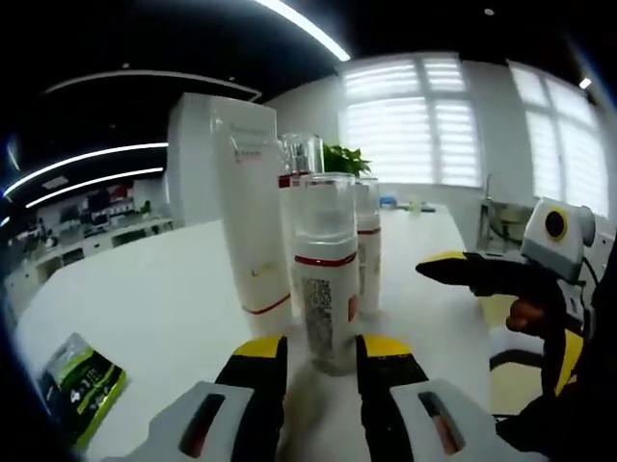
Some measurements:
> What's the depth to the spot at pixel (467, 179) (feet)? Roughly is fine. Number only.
5
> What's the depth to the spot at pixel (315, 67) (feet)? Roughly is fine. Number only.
7
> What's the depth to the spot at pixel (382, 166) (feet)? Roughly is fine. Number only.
7
